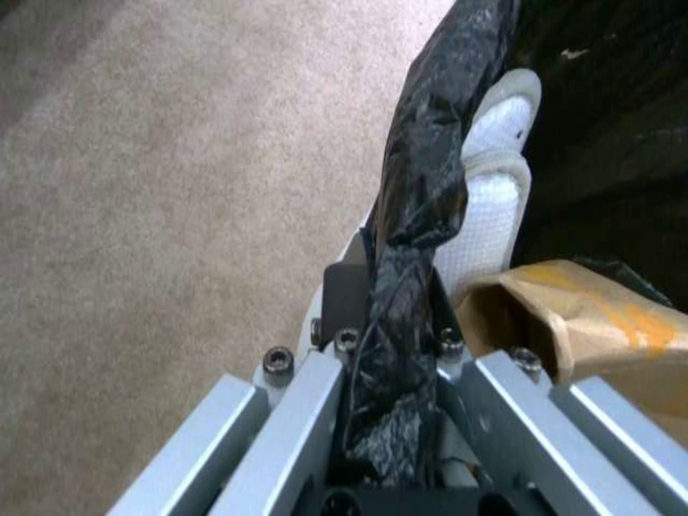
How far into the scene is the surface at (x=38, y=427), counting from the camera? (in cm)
35.6 cm.
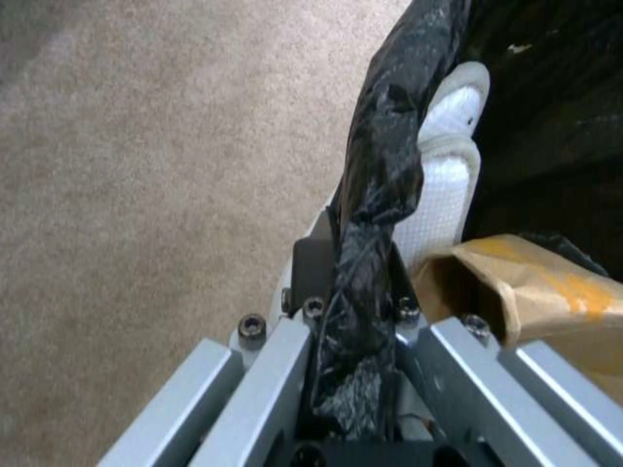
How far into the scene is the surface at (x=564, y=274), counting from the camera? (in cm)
14.1 cm.
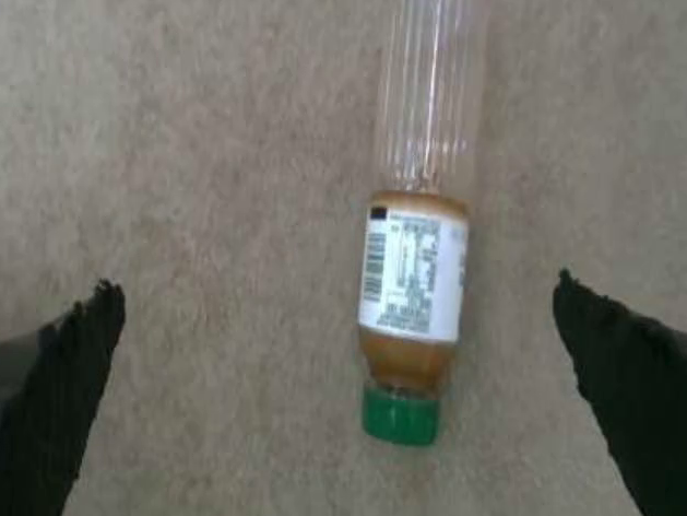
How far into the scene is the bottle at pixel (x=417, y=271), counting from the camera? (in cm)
25.4 cm.
